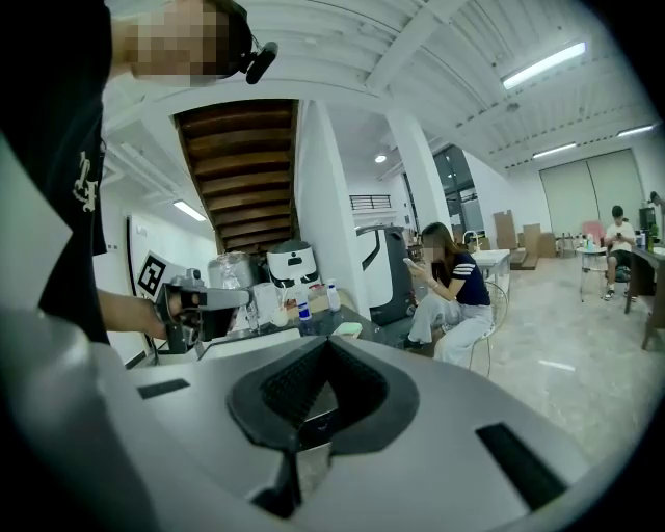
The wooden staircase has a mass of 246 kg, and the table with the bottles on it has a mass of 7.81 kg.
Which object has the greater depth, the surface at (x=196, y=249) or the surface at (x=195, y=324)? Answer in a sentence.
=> Of the surface at (x=196, y=249) and the surface at (x=195, y=324), the camera is farther from the surface at (x=196, y=249).
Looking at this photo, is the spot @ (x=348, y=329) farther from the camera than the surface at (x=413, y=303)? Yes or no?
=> no
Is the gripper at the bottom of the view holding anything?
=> No, nothing clear is held in it.
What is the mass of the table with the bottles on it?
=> The table with the bottles on it has a mass of 7.81 kg.
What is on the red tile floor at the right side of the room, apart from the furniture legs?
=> The floor isn't red; it's pale and shiny.
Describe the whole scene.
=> A wide, bright indoor room with white walls and a white ceiling is seen through a fisheye lens, with a grey and black gripper in the foreground. A person in black stands on the left with their face pixelated, while a woman in a dark top and light trousers sits near the middle and another person sits farther back on the right. Behind them are a wooden staircase seen from below, a table with bottles on it, and some cardboard leaning against the wall.
